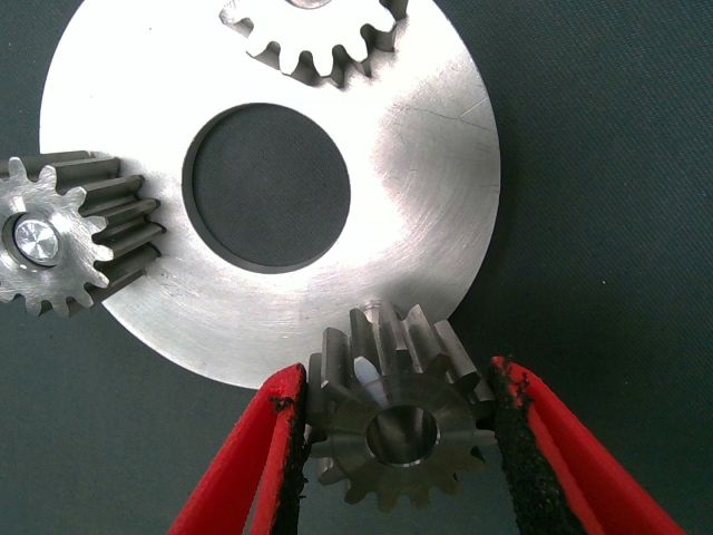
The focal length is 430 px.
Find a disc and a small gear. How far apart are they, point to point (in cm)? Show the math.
Disc: pixel (145, 73), depth ~ 11.7 cm
Small gear: pixel (399, 398), depth ~ 8.3 cm
Offset across the image ~ 10.4 cm
Depth offset = 11.7 - 8.3 = 3.4 cm
Straight-line distance = sqrt(offset across the image**2 + depth offset**2) = sqrt(10.4**2 + 3.4**2) = 10.9 cm
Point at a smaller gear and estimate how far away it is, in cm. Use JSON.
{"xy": [315, 36], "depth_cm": 9.0}
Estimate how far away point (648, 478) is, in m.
0.156
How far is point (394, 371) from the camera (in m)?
0.083
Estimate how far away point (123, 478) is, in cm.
16.8
